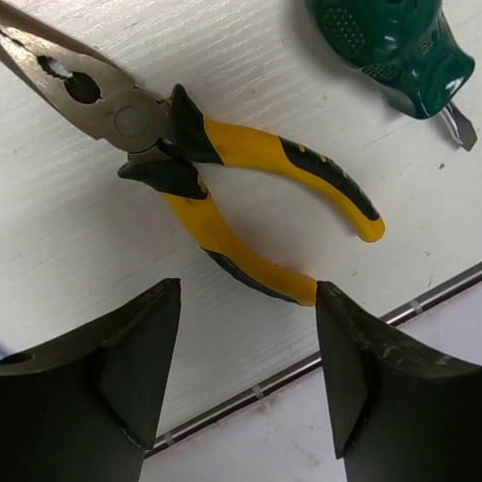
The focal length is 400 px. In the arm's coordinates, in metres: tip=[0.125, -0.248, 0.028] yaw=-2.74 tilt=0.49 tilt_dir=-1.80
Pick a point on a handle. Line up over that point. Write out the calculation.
Handle: at (175, 178)
Where the gripper would land: (242, 282)
Error right in the image ≈ -0.022 m
Error up in the image ≈ 0.045 m
Image right, in the arm's axes = (cos(yaw), sin(yaw)) = (cos(-2.74), sin(-2.74)) = (-0.920, -0.391)
Image up, in the arm's axes = (-sin(yaw), cos(yaw)) = (0.391, -0.920)
Move = error right × image right + error up × image up = -0.022 × (-0.920, -0.391) + 0.045 × (0.391, -0.920) = (0.038, -0.033) m
New position = tip + move = (0.125, -0.248) + (0.038, -0.033) = (0.163, -0.281) m
Length of the move = √(0.038² + (-0.033)²) = 0.050 m
Lined up to begin with (within 0.02 m)? 0.050 ≥ 0.02, so no
